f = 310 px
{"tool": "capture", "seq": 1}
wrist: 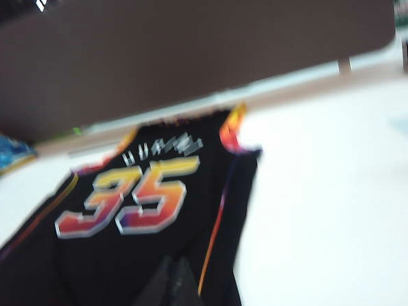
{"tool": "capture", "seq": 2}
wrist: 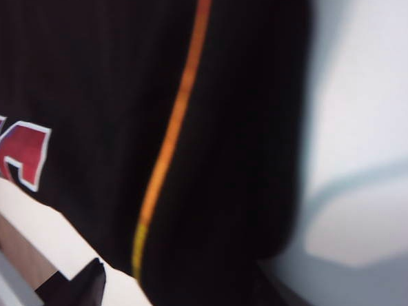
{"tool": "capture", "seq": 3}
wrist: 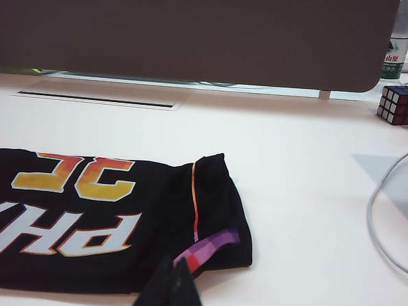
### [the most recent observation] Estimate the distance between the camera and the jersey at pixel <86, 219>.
340 mm.

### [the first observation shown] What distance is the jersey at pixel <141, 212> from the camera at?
481 mm.

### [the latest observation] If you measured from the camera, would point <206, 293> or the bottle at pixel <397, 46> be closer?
Point <206, 293>.

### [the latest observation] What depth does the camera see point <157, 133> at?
544 mm.

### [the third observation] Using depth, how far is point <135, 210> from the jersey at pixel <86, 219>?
52 mm.

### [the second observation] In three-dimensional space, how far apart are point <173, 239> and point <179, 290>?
20 mm.

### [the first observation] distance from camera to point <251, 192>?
436 mm.

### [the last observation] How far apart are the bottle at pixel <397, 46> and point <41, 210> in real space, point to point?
755 mm.

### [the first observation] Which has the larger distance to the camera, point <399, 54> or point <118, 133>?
Point <118, 133>.

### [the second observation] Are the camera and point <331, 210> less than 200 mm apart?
Yep.

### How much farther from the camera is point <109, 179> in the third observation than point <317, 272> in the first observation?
87 mm.

